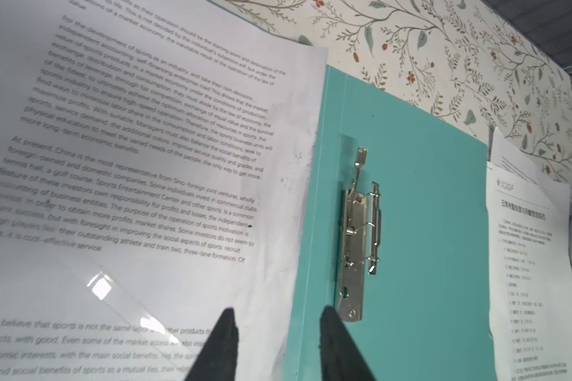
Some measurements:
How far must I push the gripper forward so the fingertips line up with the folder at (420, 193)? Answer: 19.1 centimeters from the fingertips.
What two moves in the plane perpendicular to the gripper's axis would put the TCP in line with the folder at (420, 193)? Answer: To line the gripper up with the folder at (420, 193) in its own frame, it should move 15.3 centimeters to the right and 7.5 centimeters down.
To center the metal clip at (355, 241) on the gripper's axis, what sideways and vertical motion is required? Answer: Go 6.8 centimeters to the right and 7.8 centimeters down.
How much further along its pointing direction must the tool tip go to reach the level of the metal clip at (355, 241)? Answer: About 12.5 centimeters, forward only.
